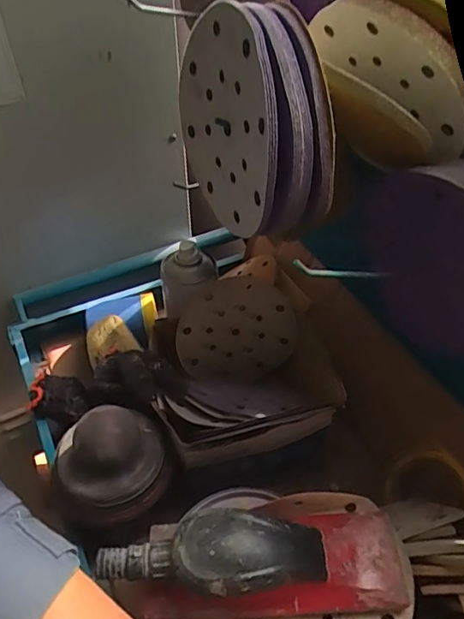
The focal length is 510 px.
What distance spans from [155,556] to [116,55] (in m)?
0.593

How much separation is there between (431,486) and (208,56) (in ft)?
1.420

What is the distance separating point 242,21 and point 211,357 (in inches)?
15.12

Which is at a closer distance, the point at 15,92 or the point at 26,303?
the point at 15,92

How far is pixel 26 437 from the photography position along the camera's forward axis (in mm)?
638

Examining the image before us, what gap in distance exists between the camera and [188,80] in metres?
0.360

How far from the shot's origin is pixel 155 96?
789mm

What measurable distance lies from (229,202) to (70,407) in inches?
12.76

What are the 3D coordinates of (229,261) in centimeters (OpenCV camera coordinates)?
(-0.3, -7.0, 73.8)

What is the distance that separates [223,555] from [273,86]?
30.4cm

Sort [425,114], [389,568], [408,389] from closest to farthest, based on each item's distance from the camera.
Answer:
[425,114] → [389,568] → [408,389]

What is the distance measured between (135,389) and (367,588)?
261 millimetres

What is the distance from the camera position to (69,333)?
2.341 feet

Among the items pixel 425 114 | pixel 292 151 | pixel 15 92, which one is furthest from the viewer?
pixel 15 92

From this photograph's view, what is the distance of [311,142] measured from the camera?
0.282 meters

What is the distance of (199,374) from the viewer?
1.974ft

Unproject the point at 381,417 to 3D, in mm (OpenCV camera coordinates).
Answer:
(204, 147, 702)

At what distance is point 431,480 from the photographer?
1.642ft

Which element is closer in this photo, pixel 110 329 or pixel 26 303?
pixel 110 329

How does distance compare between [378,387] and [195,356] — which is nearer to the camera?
[195,356]

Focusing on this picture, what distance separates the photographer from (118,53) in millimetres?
654

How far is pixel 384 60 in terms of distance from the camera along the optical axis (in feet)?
1.108

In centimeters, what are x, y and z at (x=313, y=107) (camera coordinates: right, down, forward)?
(4.5, -11.0, 27.6)
